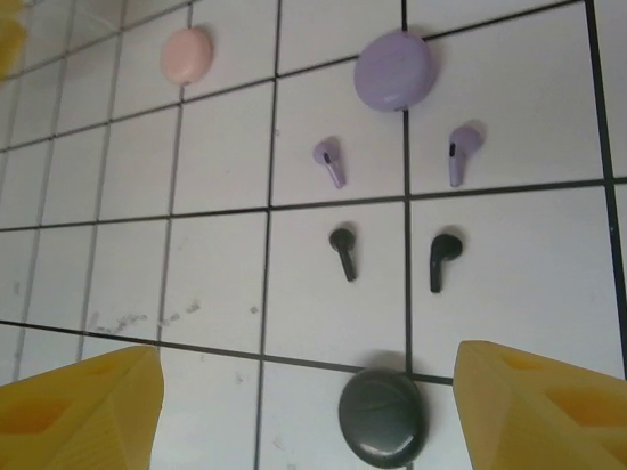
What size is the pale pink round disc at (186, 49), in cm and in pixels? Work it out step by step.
Actual span ≈ 4.8 cm
Opposite edges: (186, 29), (186, 84)
Apparent span = 84 - 29 = 55 px
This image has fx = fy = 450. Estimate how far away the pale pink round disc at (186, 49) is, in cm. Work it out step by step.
Distance = focal length × actual span / apparent span = 450 × 4.8 / 55 = 39.3 cm
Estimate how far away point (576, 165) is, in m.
0.222
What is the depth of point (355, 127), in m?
0.293
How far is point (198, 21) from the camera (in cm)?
39.9
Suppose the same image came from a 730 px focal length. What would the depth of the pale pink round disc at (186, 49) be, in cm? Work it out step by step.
Distance = focal length × actual span / apparent span = 730 × 4.8 / 55 = 63.7 cm
